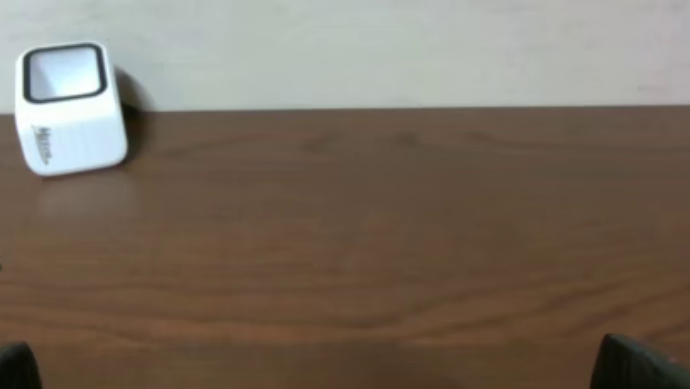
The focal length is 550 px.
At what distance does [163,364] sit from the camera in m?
0.30

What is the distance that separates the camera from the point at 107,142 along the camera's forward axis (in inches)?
18.83

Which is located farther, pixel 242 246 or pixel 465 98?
pixel 465 98

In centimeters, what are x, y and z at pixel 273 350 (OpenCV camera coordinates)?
(-4.2, 9.0, 31.5)

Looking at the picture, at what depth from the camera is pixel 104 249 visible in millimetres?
392

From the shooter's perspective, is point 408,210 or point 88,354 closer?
point 88,354

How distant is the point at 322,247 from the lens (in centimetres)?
40.0

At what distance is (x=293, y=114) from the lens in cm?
60.1

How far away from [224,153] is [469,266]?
26.1 centimetres

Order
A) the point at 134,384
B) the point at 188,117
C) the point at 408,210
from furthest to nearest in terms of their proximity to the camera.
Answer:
the point at 188,117
the point at 408,210
the point at 134,384

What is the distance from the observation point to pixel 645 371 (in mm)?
84

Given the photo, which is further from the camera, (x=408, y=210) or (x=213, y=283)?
(x=408, y=210)

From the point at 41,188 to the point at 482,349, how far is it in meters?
0.38

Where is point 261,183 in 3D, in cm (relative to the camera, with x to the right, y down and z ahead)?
(-7.4, -1.0, 47.4)

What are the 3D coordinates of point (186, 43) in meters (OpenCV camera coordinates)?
(-0.169, -0.161, 0.572)

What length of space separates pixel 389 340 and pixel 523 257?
0.418 feet

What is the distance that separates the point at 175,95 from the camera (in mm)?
601

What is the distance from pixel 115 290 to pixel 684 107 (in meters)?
0.62

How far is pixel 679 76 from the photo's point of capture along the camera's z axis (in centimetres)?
62.4

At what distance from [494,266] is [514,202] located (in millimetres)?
91

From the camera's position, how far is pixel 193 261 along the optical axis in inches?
15.07

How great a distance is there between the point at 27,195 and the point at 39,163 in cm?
3.1

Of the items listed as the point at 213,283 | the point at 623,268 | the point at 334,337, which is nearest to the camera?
the point at 334,337
